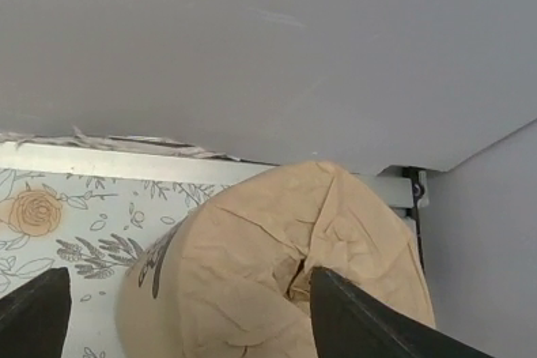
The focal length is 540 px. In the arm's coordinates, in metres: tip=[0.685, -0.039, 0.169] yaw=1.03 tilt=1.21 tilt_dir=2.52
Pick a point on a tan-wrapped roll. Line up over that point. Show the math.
Tan-wrapped roll: at (212, 308)
Where the gripper would land: (163, 303)
Offset right in the image ≈ 0.015 m
Offset up in the image ≈ -0.002 m
Image right, in the arm's axes = (cos(yaw), sin(yaw)) = (cos(1.03), sin(1.03)) = (0.515, 0.857)
Image up, in the arm's axes = (-sin(yaw), cos(yaw)) = (-0.857, 0.515)
Move = offset right × image right + offset up × image up = 0.015 × (0.515, 0.857) + (-0.002) × (-0.857, 0.515) = (0.009, 0.012) m
Target = tip + move = (0.685, -0.039) + (0.009, 0.012) = (0.694, -0.027) m
Distance to move = √(0.009² + 0.012²) = 0.015 m
Already lined up (within 0.02 m)? 0.015 < 0.02, so yes
